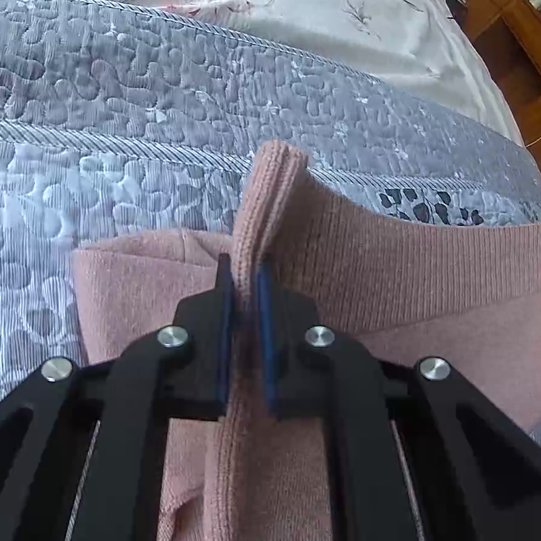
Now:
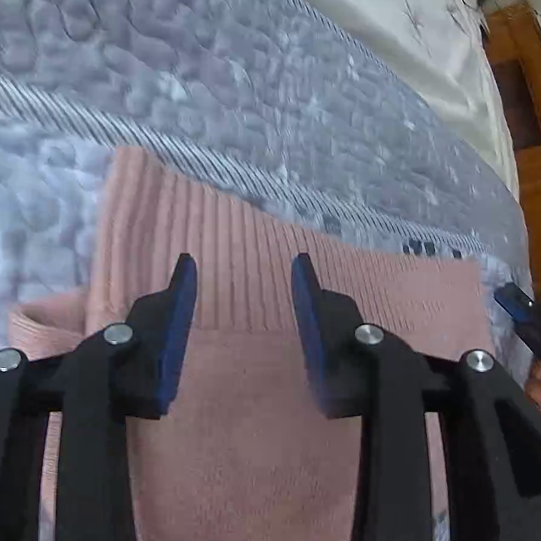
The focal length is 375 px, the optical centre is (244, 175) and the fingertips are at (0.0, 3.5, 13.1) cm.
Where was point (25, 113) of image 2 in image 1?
[66, 144]
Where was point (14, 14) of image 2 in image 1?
[46, 90]
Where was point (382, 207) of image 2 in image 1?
[350, 168]
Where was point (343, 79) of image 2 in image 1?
[291, 80]
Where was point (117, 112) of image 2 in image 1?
[123, 134]
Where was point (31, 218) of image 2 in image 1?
[81, 201]
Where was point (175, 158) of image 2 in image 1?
[166, 155]
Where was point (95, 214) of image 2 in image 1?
[122, 195]
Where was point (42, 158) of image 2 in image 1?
[81, 167]
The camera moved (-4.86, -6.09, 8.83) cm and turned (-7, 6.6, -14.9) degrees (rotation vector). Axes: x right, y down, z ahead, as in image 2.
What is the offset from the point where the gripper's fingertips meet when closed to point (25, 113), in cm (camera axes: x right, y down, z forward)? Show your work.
Match in image 1: (66, 144)
Lens distortion: large, but it mostly cancels out here
Without the rotation = (66, 144) rotated by (7, -6.6, 14.9) degrees = (26, 39)
Disparity in y = 39 - 113 = -74 px
Pixels from centre = 39 - 175 = -136 px
Depth = (focal length * move down - pixels from centre * move ahead) / disparity = (375 * (-6.09) - (-136) * 8.83) / (-74) = (-2283.75 - (-1200.88)) / (-74) = -1082.87 / (-74) = 14.6 cm
Right of the camera ~ -9.8 cm
Down from the camera ~ -2.8 cm
From the fingertips = (right, down, depth) - fingertips = (-9.8, -2.8, 14.6) - (0.0, 3.5, 13.1) = (-9.8, -6.3, 1.5) cm
If I closed now, would that point be between the fingertips? no
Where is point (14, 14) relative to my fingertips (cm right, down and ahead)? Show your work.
Match in image 1: (46, 90)
Lens distortion: too large to triangulate
Depth by eye ~ 13.5 cm
Right of the camera ~ -10.4 cm
Down from the camera ~ -7.3 cm
From the fingertips = (right, down, depth) - fingertips = (-10.4, -7.3, 13.5) - (0.0, 3.5, 13.1) = (-10.4, -10.8, 0.4) cm
If I closed now, would that point be between the fingertips? no
